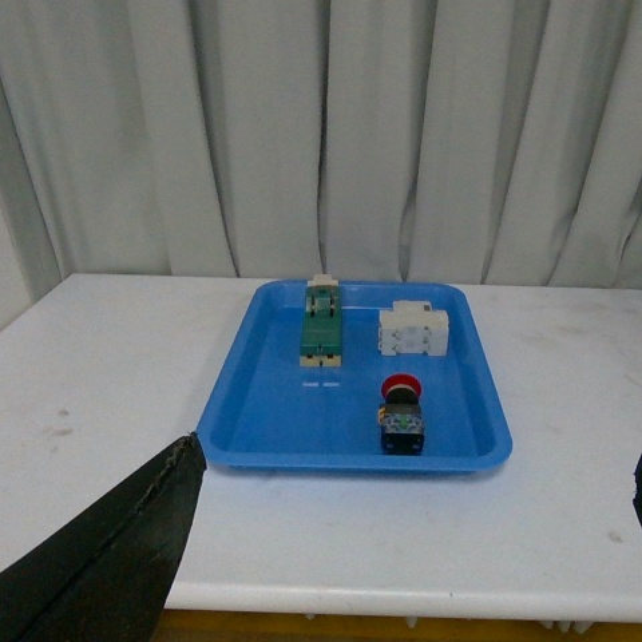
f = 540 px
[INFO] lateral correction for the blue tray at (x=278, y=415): left
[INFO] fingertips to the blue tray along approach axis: 32.7 centimetres
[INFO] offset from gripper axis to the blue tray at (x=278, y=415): left by 9.0 centimetres / down by 26.0 centimetres
